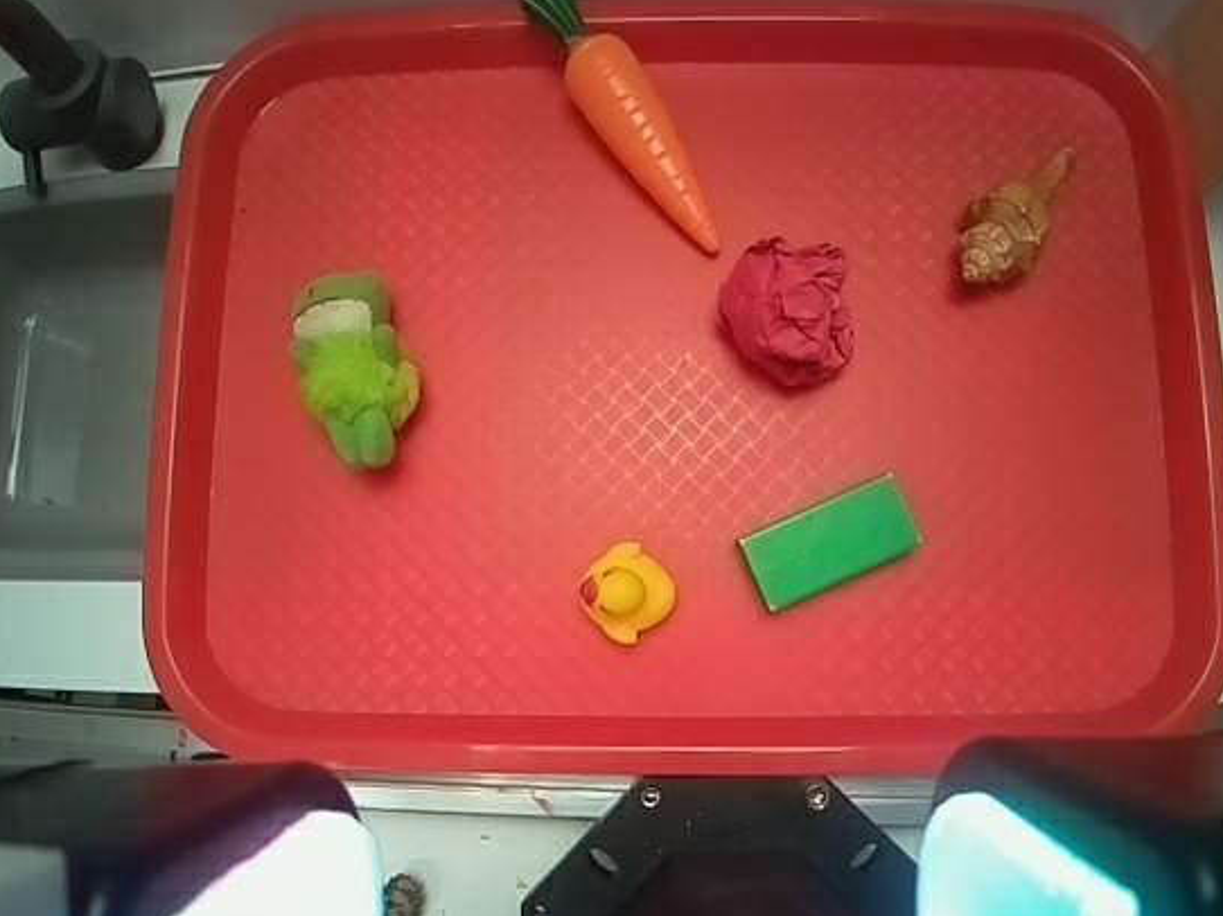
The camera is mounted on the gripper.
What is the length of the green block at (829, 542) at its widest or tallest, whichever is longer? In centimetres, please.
6.4cm
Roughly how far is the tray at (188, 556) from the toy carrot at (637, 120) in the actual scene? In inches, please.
9.9in
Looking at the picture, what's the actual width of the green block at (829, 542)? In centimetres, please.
3.1cm
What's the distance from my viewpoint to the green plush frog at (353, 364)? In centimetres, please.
27.6cm
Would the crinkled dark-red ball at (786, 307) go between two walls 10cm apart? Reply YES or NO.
YES
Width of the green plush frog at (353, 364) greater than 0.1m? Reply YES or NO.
NO
